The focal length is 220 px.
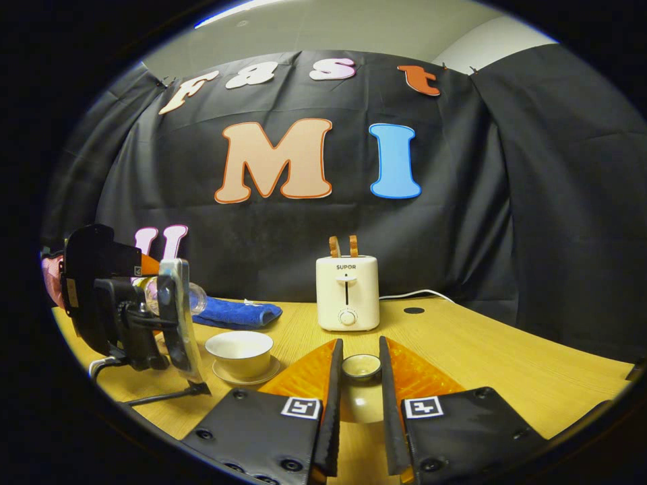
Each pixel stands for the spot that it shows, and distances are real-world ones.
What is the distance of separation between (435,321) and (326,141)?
678 mm

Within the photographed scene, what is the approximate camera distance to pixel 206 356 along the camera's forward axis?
275 millimetres

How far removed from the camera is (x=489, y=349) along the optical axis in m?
0.23

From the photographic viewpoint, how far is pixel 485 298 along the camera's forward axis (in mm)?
587

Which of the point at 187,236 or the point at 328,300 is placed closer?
the point at 328,300

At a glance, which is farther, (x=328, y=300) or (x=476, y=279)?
(x=476, y=279)

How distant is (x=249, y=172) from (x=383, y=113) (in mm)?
525

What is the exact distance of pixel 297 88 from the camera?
648mm

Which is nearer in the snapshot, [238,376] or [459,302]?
[238,376]

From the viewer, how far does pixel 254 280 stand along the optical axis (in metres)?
0.70

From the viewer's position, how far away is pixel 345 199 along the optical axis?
0.66 m

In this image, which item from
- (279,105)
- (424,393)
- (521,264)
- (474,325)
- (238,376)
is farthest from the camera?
(279,105)

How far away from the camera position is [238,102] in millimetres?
650

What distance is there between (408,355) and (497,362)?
0.24 m

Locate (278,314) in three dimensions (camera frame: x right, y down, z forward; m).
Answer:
(-0.126, 0.216, 0.540)

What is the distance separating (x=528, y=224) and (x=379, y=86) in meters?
0.82

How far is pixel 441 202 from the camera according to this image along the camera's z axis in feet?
2.02

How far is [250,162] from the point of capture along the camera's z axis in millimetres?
633

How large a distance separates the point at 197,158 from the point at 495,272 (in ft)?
3.91

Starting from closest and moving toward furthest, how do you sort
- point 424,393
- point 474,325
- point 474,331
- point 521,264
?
point 424,393, point 474,331, point 474,325, point 521,264

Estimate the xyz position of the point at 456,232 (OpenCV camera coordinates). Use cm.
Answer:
(44.0, -4.3, 61.7)

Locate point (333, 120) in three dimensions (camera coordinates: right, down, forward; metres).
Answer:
(0.015, -0.479, 0.637)

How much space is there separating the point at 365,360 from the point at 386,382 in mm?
41
